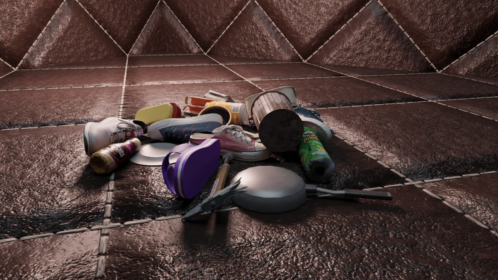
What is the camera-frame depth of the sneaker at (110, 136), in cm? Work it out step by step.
Edges: (84, 146), (146, 124)
Actual size parallel to the image plane ≈ 18.9 cm
Size in pixels = √((146 - 84)² + (146 - 124)²) = 66 px
Focal length ≈ 360 px
Depth = focal length × actual size / size in pixels = 360 × 18.9 / 66 = 103.1 cm
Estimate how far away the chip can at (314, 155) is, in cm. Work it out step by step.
Edges: (304, 127), (333, 175)
Actual size parallel to the image plane ≈ 14.9 cm
Size in pixels = √((333 - 304)² + (175 - 127)²) = 56 px
Depth = focal length × actual size / size in pixels = 360 × 14.9 / 56 = 95.8 cm
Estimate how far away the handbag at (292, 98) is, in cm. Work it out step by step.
Edges: (247, 112), (295, 92)
Actual size parallel to the image plane ≈ 19.2 cm
Size in pixels = √((295 - 247)² + (112 - 92)²) = 52 px
Depth = focal length × actual size / size in pixels = 360 × 19.2 / 52 = 132.9 cm
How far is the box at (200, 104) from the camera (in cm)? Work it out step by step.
Edges: (185, 96), (214, 100)
Actual size parallel to the image plane ≈ 11.4 cm
Size in pixels = √((214 - 185)² + (100 - 96)²) = 29 px
Depth = focal length × actual size / size in pixels = 360 × 11.4 / 29 = 141.5 cm
